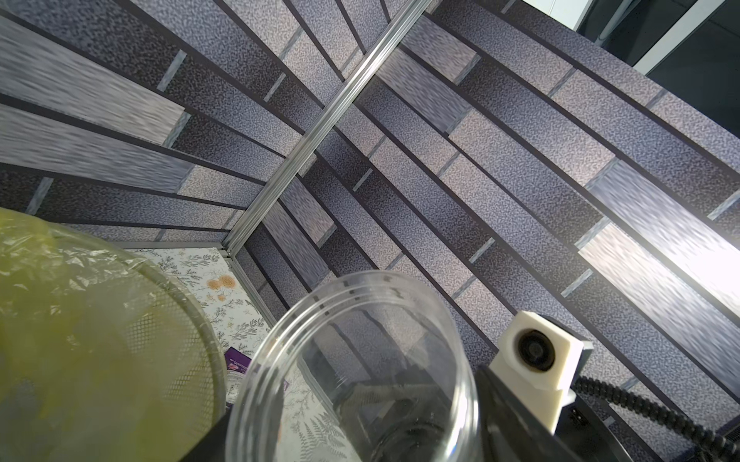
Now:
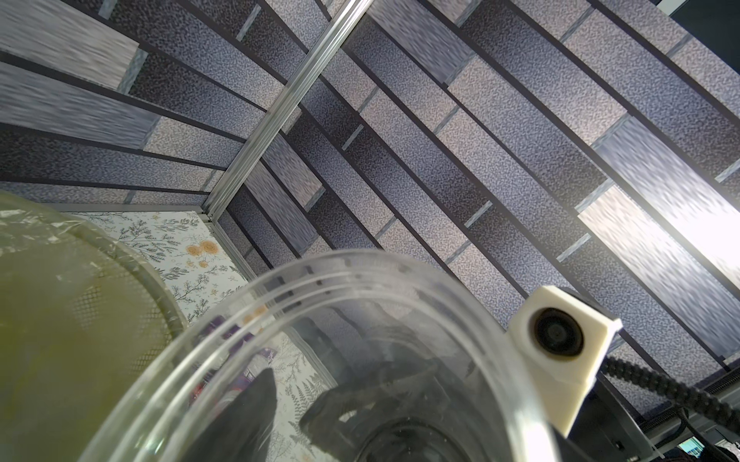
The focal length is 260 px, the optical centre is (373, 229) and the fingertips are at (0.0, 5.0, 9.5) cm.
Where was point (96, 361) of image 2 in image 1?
[144, 380]
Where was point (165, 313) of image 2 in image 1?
[205, 338]
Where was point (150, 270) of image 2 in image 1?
[193, 301]
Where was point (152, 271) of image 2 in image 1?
[194, 301]
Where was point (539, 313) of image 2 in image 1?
[521, 334]
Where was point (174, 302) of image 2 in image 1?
[211, 328]
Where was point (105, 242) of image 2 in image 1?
[161, 276]
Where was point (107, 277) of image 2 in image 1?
[160, 306]
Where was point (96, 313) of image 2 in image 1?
[148, 337]
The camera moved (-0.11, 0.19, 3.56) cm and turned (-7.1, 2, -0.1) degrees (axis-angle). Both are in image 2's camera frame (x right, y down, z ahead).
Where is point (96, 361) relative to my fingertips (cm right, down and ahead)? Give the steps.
Same point in image 1: (144, 380)
Lens distortion: small
Without the rotation = (144, 380) rotated by (7.1, -2, 0.1) degrees = (142, 343)
Parallax in x = 142 - 96 = 46 px
Pixels from centre = 142 - 373 = -231 px
Depth = (focal length · move right - pixels from centre · move ahead) / parallax = (260 · (-0.11) - (-231) · 3.56) / 46 = (-28.6 - (-822.36)) / 46 = 793.76 / 46 = 17.3 cm
Right of the camera ≈ -18.5 cm
Down from the camera ≈ 8.2 cm
From the fingertips = (right, down, depth) - fingertips = (-18.5, 8.2, 17.3) - (0.0, 5.0, 9.5) = (-18.5, 3.2, 7.8) cm
Between the fingers? no
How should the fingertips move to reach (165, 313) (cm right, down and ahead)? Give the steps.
Same point in image 1: (205, 338)
Lens distortion: small
Without the rotation = (205, 338) rotated by (7.1, -2, 0.1) degrees = (199, 304)
Parallax in x = 199 - 165 = 34 px
Pixels from centre = 199 - 373 = -174 px
Depth = (focal length · move right - pixels from centre · move ahead) / parallax = (260 · (-0.11) - (-174) · 3.56) / 34 = (-28.6 - (-619.44)) / 34 = 590.84 / 34 = 17.4 cm
Right of the camera ≈ -14.0 cm
Down from the camera ≈ 5.3 cm
From the fingertips = (right, down, depth) - fingertips = (-14.0, 5.3, 17.4) - (0.0, 5.0, 9.5) = (-14.0, 0.3, 7.9) cm
Between the fingers? no
